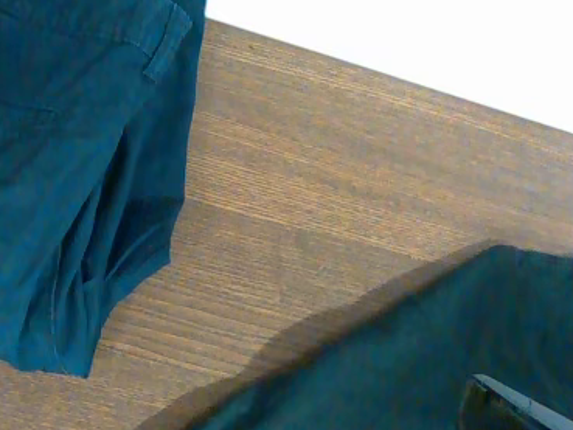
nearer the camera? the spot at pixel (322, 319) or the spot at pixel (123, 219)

The spot at pixel (123, 219)

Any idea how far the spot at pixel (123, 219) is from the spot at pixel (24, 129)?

7.3 centimetres

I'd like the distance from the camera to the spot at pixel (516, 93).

42.9 centimetres

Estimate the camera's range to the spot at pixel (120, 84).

28.6 centimetres

